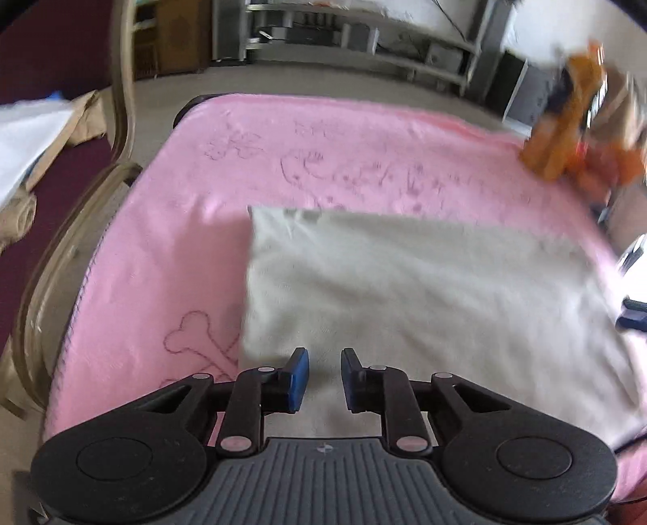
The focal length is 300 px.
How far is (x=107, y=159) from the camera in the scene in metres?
0.267

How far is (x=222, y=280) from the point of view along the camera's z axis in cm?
21.4

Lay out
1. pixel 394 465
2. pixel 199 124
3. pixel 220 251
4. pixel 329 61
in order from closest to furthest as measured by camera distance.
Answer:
pixel 394 465 → pixel 220 251 → pixel 199 124 → pixel 329 61

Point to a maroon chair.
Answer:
(61, 194)

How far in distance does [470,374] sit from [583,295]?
224 millimetres

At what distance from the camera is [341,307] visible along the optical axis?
202mm

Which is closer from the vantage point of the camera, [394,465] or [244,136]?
[394,465]

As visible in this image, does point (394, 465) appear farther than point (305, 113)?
No

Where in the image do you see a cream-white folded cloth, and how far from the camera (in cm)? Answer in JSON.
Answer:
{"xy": [425, 291], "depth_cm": 22.1}

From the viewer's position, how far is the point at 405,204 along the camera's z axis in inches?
11.65

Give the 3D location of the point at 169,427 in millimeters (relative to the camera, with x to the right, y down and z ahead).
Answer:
(-39, 35, 61)

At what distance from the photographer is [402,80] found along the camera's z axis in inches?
73.86

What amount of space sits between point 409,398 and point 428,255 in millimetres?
191

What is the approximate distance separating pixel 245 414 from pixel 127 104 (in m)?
0.425

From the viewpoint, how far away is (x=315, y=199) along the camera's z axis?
0.280m

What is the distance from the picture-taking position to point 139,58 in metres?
1.367

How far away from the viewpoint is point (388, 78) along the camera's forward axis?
1848 mm

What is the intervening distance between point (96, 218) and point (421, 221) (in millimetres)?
332

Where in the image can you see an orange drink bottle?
(562,121)

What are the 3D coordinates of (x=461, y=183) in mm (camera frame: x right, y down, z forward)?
(174, -130, 345)

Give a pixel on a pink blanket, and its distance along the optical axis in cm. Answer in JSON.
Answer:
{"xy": [324, 154], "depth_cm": 33.3}
